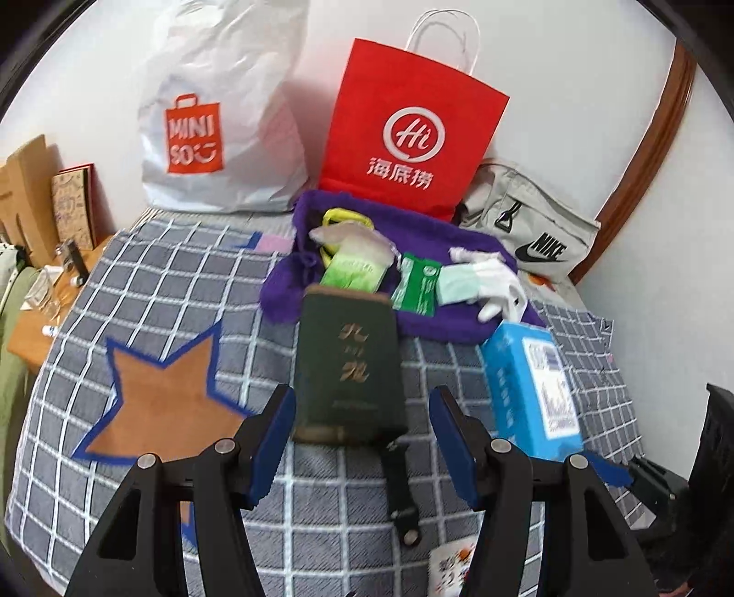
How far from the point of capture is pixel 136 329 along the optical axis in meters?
0.212

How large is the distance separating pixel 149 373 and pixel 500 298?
1.222ft

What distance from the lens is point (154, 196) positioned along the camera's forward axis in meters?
0.302

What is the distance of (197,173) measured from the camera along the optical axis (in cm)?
26.4

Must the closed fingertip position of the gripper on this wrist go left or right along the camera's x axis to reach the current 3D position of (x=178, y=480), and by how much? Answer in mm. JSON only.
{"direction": "left", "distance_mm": 54}

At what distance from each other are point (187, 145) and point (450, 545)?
0.483 m

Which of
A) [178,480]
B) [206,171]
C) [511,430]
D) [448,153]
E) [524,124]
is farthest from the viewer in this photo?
[524,124]

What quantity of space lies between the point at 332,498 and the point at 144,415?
169 millimetres

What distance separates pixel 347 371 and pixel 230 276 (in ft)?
0.608

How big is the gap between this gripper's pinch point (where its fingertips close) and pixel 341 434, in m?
0.071

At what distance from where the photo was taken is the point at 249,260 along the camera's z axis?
0.308m

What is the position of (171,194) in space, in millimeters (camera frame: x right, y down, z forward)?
(-267, -174, 300)

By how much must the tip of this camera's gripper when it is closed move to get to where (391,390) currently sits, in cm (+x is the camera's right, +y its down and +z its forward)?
(2.0, 1.4, 6.0)

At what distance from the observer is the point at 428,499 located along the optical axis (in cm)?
20.2

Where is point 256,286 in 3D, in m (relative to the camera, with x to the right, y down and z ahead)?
(-0.113, -0.035, 0.286)

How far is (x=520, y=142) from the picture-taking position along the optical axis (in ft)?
1.368

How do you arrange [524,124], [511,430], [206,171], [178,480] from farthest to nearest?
1. [524,124]
2. [206,171]
3. [511,430]
4. [178,480]

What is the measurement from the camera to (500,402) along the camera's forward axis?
0.873ft

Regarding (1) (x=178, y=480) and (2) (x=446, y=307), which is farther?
(2) (x=446, y=307)

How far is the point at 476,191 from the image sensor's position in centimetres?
43.0

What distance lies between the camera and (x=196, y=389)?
0.203 metres

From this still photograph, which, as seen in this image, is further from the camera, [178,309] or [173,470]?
[178,309]

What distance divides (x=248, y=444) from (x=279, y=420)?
19mm

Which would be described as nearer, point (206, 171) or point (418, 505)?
point (418, 505)

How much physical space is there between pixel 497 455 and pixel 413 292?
0.275 meters

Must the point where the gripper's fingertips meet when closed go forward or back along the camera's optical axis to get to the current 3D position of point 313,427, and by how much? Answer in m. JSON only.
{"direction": "forward", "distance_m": 0.035}

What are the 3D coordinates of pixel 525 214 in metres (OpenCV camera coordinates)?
(0.286, -0.183, 0.410)
